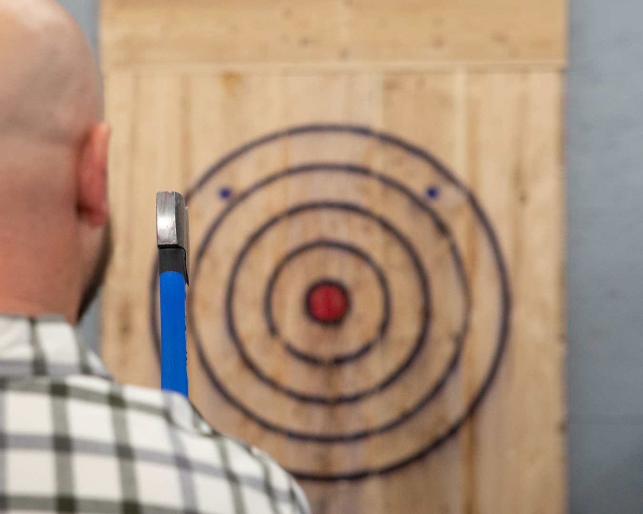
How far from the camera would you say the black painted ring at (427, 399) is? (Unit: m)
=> 2.50m.
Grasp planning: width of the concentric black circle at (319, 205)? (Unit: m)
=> 0.91m.
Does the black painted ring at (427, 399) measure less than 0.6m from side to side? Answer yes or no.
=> No.
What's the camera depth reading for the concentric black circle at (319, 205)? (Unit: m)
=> 2.53m.
